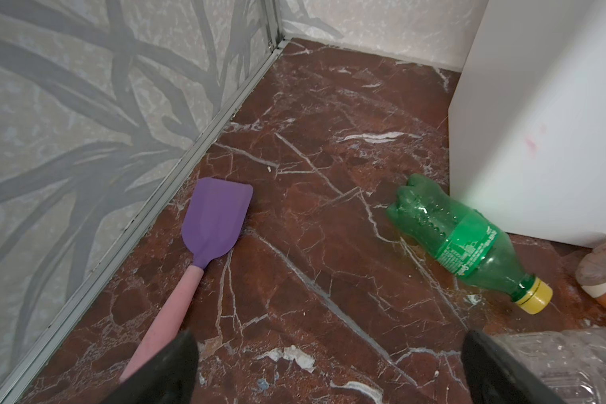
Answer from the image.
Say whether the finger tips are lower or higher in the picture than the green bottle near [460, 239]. lower
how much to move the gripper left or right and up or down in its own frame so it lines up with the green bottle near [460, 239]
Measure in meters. 0.125 m to the right / 0.060 m down
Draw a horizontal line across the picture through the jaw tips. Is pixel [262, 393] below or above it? below
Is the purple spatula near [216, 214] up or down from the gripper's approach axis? down
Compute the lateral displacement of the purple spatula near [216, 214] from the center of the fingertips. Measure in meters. 0.129 m to the left
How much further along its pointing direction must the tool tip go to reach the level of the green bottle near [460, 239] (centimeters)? 14.4 cm
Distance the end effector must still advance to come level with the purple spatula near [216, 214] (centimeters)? 21.0 cm
